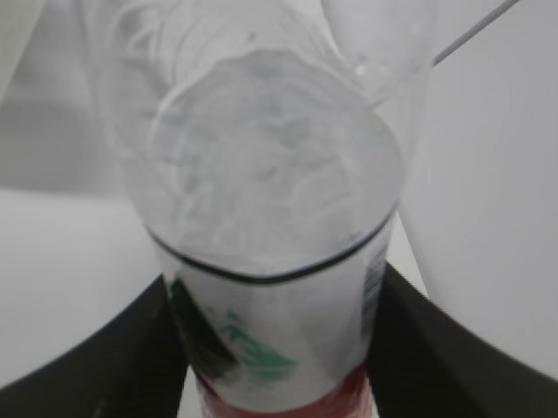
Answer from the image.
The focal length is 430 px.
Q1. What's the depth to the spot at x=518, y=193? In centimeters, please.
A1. I'd say 30.1 centimeters.

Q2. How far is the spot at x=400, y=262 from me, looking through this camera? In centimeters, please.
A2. Looks like 32.7 centimeters.

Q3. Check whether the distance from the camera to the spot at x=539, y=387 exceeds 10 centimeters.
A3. no

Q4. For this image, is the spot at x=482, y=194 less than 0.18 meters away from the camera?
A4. no

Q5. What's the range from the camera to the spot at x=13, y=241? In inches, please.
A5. About 7.0 inches.

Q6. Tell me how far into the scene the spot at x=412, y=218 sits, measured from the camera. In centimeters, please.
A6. Approximately 36.6 centimeters.

